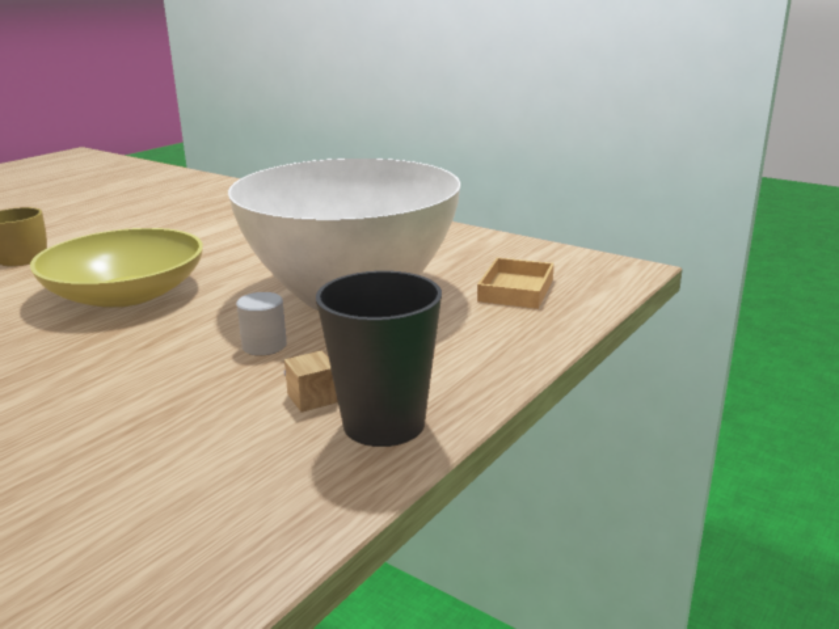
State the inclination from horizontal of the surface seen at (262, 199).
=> 74°.
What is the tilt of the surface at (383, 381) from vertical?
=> 7°.
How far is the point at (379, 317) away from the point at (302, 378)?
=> 11.7 cm.
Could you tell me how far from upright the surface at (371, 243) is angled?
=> 16°.
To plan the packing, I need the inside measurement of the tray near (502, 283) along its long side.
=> 7.7 cm.
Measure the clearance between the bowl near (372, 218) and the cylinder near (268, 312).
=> 2.7 cm.
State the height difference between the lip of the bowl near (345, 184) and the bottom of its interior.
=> 11.5 cm.
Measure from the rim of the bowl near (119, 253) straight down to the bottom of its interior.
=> 4.1 cm.
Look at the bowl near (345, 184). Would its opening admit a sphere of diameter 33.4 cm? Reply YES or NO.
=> NO.
